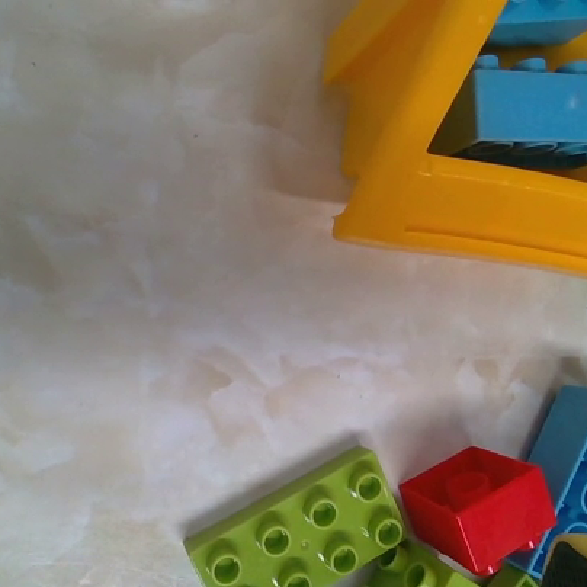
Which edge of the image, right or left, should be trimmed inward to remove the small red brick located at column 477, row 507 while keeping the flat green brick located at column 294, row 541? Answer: right
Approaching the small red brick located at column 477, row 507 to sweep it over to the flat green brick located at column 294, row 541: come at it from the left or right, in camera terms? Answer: right
